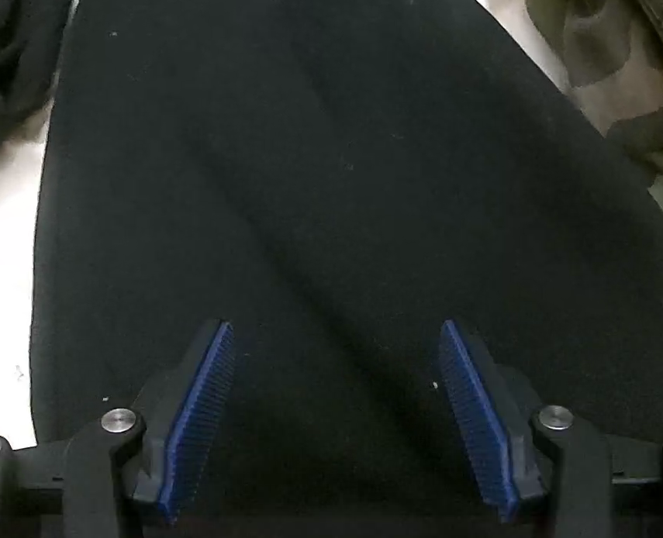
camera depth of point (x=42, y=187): 23 cm
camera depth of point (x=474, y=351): 10 cm
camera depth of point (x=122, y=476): 7 cm
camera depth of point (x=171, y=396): 9 cm
